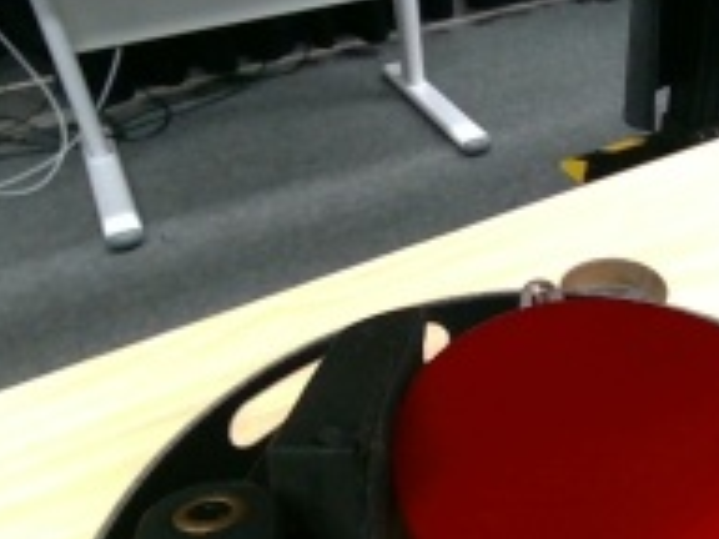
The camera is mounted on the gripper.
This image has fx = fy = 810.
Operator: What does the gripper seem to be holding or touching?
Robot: Seemingly a round red object
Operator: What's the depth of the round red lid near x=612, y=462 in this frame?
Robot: ~7.6cm
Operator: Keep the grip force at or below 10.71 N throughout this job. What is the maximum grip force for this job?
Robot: The maximum grip force is 10.71 N.
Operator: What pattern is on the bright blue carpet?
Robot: The carpet is grey, not blue.
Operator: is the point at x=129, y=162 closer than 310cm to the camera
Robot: Yep
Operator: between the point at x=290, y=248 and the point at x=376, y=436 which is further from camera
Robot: The point at x=290, y=248
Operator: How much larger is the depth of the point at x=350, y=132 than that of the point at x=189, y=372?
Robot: ~155.9cm
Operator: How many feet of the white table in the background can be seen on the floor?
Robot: Two
